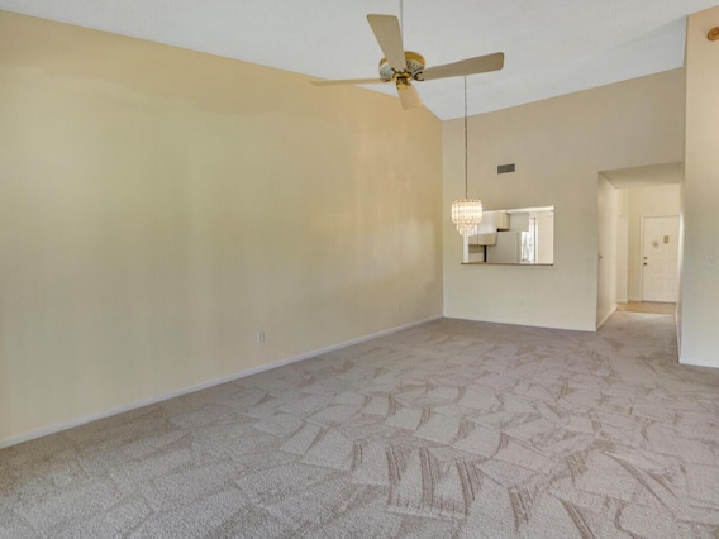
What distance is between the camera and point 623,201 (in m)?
8.42

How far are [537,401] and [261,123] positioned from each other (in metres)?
3.77

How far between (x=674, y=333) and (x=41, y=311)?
746cm

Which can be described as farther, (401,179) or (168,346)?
(401,179)

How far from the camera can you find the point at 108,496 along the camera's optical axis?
2157 millimetres

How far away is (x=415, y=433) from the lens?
2.75 m

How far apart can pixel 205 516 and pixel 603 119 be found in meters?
6.38

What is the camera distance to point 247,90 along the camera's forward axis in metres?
4.04

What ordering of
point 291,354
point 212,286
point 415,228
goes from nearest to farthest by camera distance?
1. point 212,286
2. point 291,354
3. point 415,228

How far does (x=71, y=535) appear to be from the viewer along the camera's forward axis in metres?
1.87

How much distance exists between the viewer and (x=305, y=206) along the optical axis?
4.63 m

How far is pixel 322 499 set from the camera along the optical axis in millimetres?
2054

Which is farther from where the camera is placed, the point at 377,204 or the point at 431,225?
the point at 431,225

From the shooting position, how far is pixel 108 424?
3.07m

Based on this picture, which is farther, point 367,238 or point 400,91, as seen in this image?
point 367,238

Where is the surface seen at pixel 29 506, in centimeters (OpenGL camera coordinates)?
(-173, -124, -210)

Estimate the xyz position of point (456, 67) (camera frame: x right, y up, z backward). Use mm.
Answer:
(702, 1461, -2826)

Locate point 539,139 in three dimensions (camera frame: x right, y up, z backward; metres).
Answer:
(2.78, 2.00, -5.99)

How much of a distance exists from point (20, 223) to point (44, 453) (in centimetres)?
158

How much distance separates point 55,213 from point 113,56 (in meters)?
1.34

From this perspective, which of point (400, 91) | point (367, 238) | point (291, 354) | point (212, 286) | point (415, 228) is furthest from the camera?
point (415, 228)

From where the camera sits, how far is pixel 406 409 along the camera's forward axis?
3.17 meters

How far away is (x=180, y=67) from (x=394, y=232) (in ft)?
11.3
